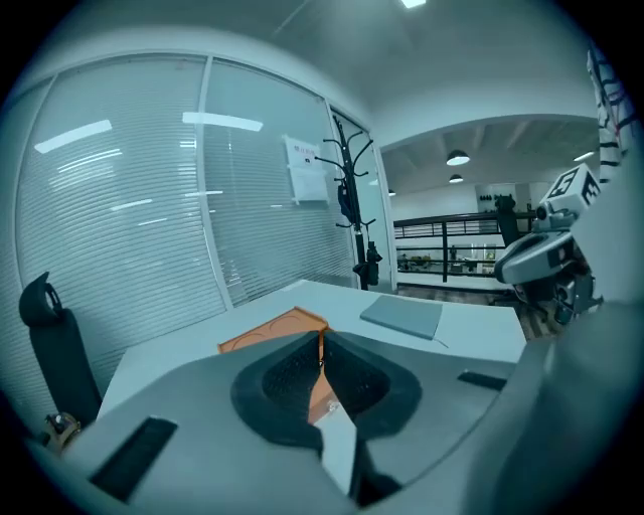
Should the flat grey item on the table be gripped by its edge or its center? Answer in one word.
Edge
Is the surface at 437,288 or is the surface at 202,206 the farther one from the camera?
The surface at 437,288.
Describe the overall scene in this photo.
A gripper reaches over a white table in an office-like room, with an orange tray-like item and a flat grey item on the tabletop. Behind the table are glass partitions with blinds and a black coat stand. On the right, an opening shows a railing and another area with ceiling lights.
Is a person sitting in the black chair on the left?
No, the chair on the left is empty.
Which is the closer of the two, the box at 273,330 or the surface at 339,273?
The box at 273,330.
